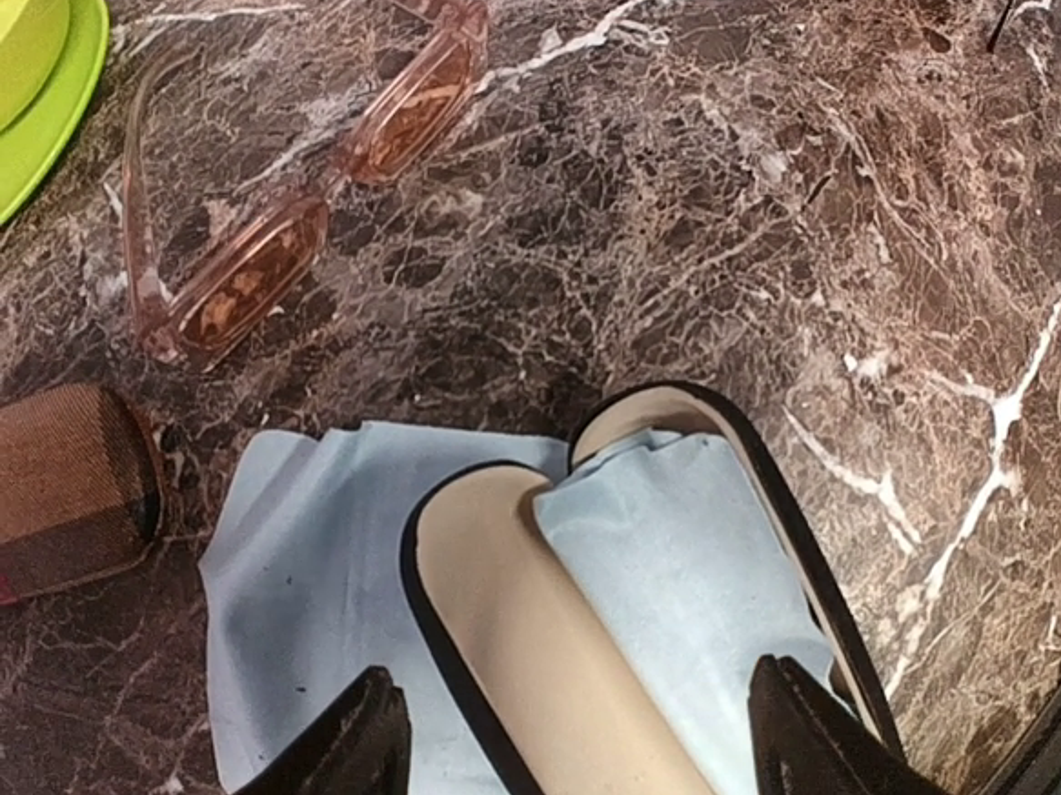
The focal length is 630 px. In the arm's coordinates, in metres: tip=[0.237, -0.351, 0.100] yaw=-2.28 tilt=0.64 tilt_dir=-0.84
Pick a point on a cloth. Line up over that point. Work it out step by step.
Cloth: pixel (657, 526)
Spot straight below the gripper: (556, 623)
Gap right in the picture: about 0.030 m
Gap up in the picture: about 0.025 m
Picture right, in the arm's axes = (cos(yaw), sin(yaw)) = (cos(-2.28), sin(-2.28)) = (-0.651, -0.759)
Picture up, in the arm's axes = (-sin(yaw), cos(yaw)) = (0.759, -0.651)
Move = gap right * picture right + gap up * picture up = 0.030 * (-0.651, -0.759) + 0.025 * (0.759, -0.651) = (-0.001, -0.039) m
New position = tip + move = (0.237, -0.351) + (-0.001, -0.039) = (0.236, -0.390) m
Length of the move = sqrt((-0.001)^2 + (-0.039)^2) = 0.039 m
Lined up to begin with (within 0.02 m)? 0.039 >= 0.02, so no
